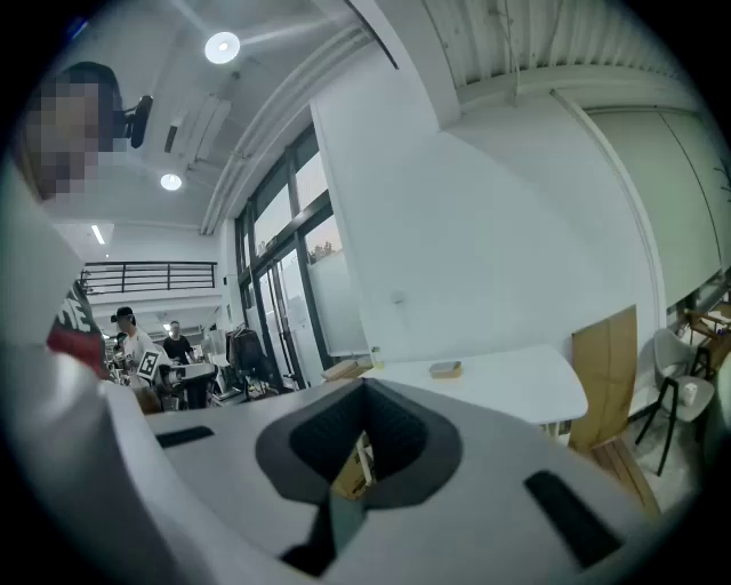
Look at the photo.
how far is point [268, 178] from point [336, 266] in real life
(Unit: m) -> 3.02
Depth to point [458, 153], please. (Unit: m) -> 0.96
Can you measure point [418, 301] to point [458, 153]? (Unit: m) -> 1.13
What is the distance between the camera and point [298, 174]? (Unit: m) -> 2.47
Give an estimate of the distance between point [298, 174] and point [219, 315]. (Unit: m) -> 4.53
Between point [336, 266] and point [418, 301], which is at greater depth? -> point [336, 266]
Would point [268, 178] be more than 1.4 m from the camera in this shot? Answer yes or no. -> Yes
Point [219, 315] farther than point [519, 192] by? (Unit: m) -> 3.36
